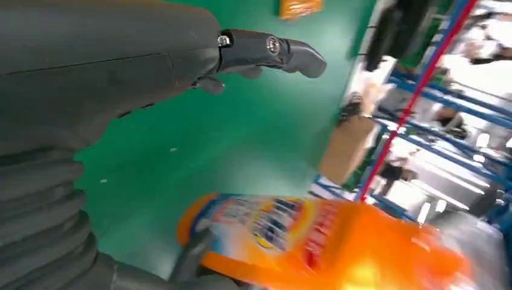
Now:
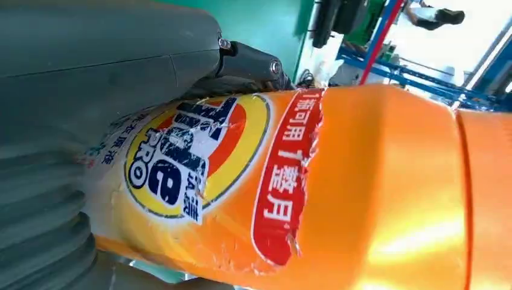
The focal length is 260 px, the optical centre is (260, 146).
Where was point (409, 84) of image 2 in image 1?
[461, 110]
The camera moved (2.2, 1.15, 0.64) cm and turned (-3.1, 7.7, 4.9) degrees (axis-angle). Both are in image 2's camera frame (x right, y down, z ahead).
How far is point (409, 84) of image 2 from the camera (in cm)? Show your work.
Match in image 1: (461, 110)
Lens distortion: small
Without the rotation = (461, 110) rotated by (3.1, -7.7, -4.9) degrees = (408, 85)
Shift in x = 408 − 409 = -1 px, too small to triangulate
Depth ≈ 210.4 cm
